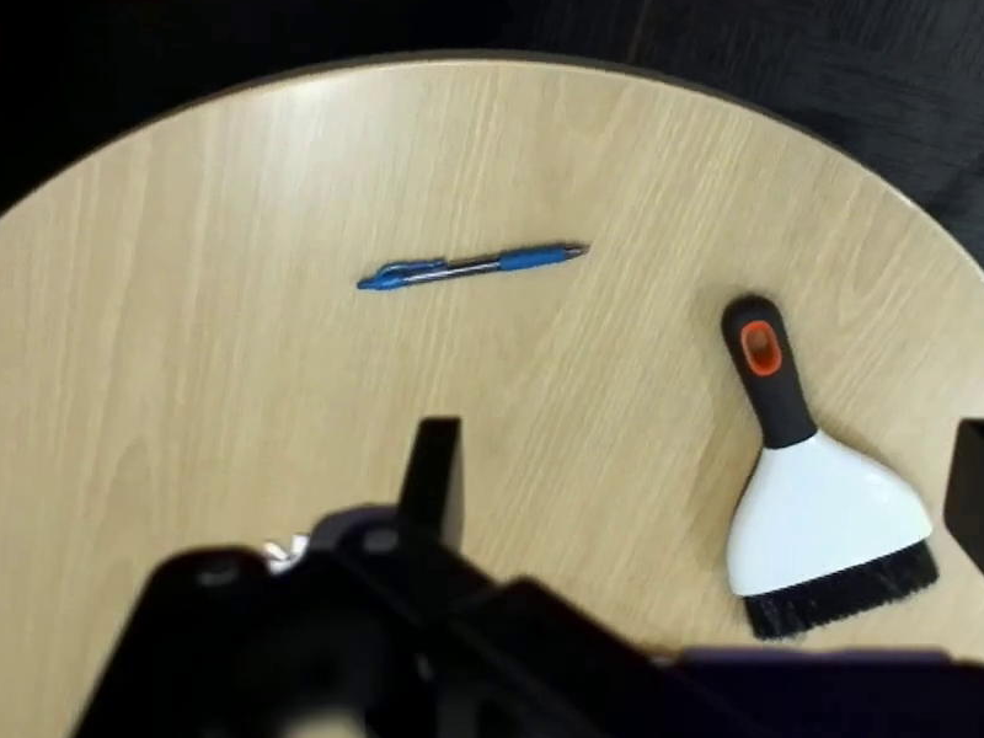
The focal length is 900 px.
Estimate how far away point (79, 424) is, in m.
0.587
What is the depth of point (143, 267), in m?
0.536
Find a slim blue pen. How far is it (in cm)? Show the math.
Location: (474, 265)
Opposite edges: (358, 281), (587, 246)
Span in pixels = √((587 - 358)² + (281 - 246)²) = 232 px
Physical span ≈ 13.9 cm
Depth = focal length × physical span / span in pixels = 900 × 13.9 / 232 = 53.9 cm
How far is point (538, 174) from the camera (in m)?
0.518
